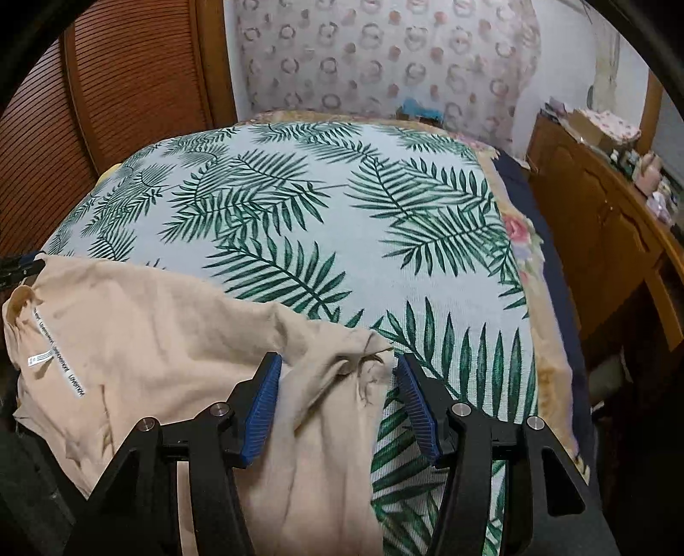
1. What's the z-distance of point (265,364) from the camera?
Looking through the camera, point (265,364) is about 10.3 cm away.
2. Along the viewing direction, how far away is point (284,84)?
Measured from the camera, point (284,84) is 152.3 cm away.
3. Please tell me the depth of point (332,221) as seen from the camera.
The picture puts point (332,221) at a depth of 19.1 cm.
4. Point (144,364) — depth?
Point (144,364) is at a depth of 10.8 cm.
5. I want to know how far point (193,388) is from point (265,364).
Straight-line distance, point (193,388) to point (265,364): 4.2 cm.
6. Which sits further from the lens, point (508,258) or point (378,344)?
Of point (378,344) and point (508,258), the camera is farther from point (508,258).
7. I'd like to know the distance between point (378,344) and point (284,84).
The estimated distance from point (284,84) to point (378,344) is 217.0 cm.
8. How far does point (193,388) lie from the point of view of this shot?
The picture puts point (193,388) at a depth of 10.4 cm.
